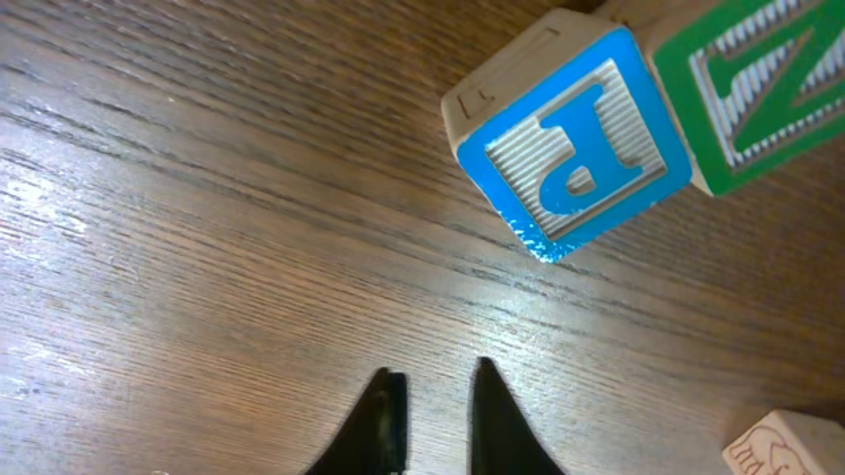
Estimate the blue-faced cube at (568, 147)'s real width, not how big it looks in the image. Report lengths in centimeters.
3.0 cm
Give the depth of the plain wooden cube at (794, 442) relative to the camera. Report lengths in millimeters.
144 mm
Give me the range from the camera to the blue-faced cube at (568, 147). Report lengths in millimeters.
67 mm
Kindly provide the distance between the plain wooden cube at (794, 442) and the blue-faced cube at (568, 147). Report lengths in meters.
0.154 m
